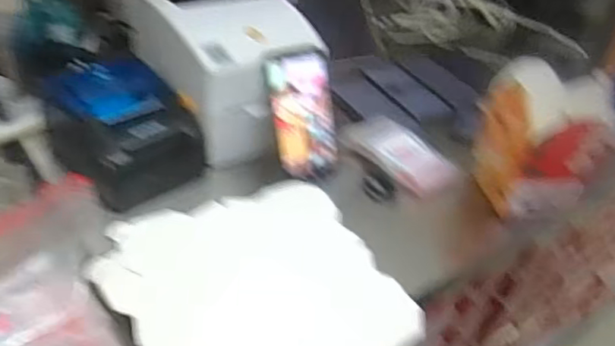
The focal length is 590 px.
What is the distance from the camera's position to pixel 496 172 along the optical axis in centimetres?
68.1

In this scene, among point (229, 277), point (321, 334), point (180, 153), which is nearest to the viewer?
point (321, 334)

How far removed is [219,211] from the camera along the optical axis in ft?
2.207

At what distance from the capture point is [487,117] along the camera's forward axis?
0.712 m

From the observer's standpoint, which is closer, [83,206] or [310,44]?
[83,206]

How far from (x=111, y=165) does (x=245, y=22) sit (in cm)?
23.8

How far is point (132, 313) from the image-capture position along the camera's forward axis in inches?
21.63

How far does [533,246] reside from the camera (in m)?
1.010

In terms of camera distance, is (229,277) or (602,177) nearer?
(229,277)

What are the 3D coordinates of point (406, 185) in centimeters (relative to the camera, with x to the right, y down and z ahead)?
(12.3, 1.6, 73.3)

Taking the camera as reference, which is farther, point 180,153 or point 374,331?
point 180,153

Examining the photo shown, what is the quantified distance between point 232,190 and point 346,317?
0.217 m

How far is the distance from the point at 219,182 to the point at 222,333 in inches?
8.26

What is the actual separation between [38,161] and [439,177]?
0.508 meters

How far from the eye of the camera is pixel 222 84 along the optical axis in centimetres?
66.8

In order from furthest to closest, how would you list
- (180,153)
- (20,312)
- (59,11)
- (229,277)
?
(59,11)
(180,153)
(229,277)
(20,312)

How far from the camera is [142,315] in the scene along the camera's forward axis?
1.805 ft

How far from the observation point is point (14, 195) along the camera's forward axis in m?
0.648

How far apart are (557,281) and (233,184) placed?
0.808 metres

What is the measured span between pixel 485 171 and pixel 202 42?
0.362 metres

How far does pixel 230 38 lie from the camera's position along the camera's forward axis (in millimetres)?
688

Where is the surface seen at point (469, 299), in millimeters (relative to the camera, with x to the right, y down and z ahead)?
(263, 205, 957)

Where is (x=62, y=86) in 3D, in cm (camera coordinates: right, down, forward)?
(-29.3, -10.4, 70.4)
